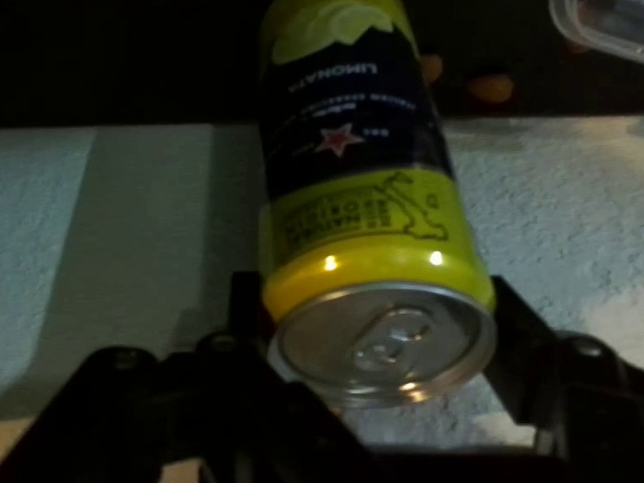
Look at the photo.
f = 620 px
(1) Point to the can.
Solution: 360,149
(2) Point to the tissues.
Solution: I can't tell, because I don't see any tissues.
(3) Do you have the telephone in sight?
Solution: Nope
